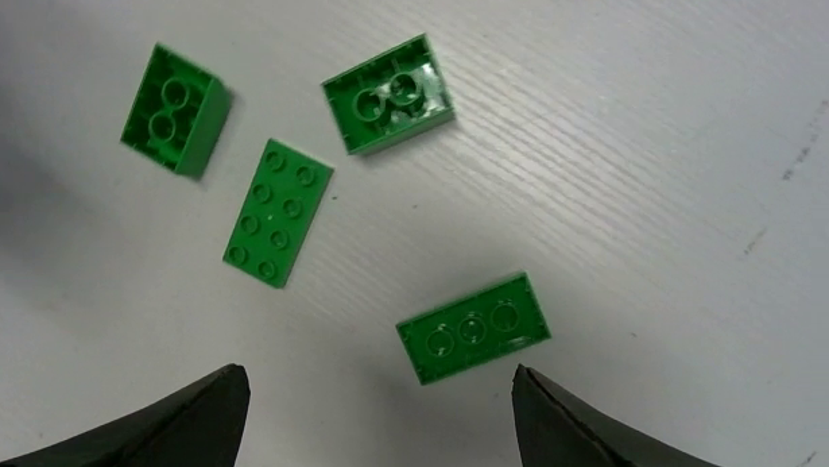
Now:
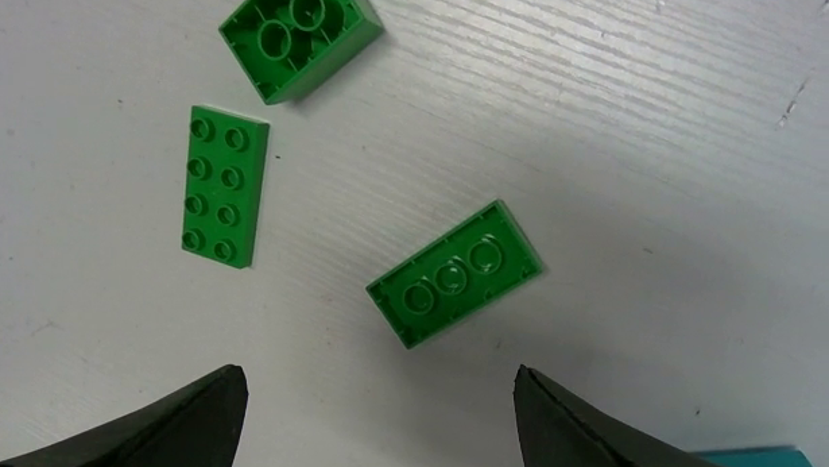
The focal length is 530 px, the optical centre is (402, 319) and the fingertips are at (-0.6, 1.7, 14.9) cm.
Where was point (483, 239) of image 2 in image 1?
[507, 302]
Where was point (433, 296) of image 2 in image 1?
[454, 343]
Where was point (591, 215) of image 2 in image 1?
[593, 299]
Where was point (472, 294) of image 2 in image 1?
[487, 347]
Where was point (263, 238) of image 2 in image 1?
[302, 265]
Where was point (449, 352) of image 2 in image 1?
[454, 396]
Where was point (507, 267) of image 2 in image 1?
[521, 329]
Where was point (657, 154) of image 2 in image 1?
[651, 260]
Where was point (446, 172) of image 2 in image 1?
[482, 241]
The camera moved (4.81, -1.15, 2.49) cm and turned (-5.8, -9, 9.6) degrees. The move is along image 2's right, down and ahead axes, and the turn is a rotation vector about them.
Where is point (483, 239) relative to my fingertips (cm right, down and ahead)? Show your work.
Match in image 1: (507, 302)
Lens distortion: small
Corrected for the turn = (507, 302) rotated by (5.8, 9, -9.6) degrees = (589, 221)
Parallax in x = 589 - 483 = 106 px
Pixels from centre = 589 - 402 = 187 px
Depth = (focal length · move right - pixels from centre · move ahead) / parallax = (530 · 4.81 - 187 · 2.49) / 106 = (2549.3 - 465.63) / 106 = 2083.67 / 106 = 19.7 cm
Right of the camera = (x - centre x) · depth / focal length = (483 - 402) · 19.7 / 530 = 3.0 cm
Down from the camera = (y - centre y) · depth / focal length = (239 - 319) · 19.7 / 530 = -3.0 cm
Offset = (right, down, depth) - fingertips = (3.0, -3.0, 19.7) - (-0.6, 1.7, 14.9) = (3.6, -4.7, 4.8) cm
If I closed now, would that point be between the fingertips? no
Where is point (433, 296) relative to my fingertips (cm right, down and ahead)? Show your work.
Match in image 1: (454, 343)
Lens distortion: small
Corrected for the turn = (454, 343) rotated by (5.8, 9, -9.6) degrees = (539, 273)
Parallax in x = 539 - 433 = 106 px
Pixels from centre = 539 - 402 = 137 px
Depth = (focal length · move right - pixels from centre · move ahead) / parallax = (530 · 4.81 - 137 · 2.49) / 106 = (2549.3 - 341.13) / 106 = 2208.17 / 106 = 20.8 cm
Right of the camera = (x - centre x) · depth / focal length = (433 - 402) · 20.8 / 530 = 1.2 cm
Down from the camera = (y - centre y) · depth / focal length = (296 - 319) · 20.8 / 530 = -0.9 cm
Offset = (right, down, depth) - fingertips = (1.2, -0.9, 20.8) - (-0.6, 1.7, 14.9) = (1.8, -2.6, 5.9) cm
If I closed now, would that point be between the fingertips? no
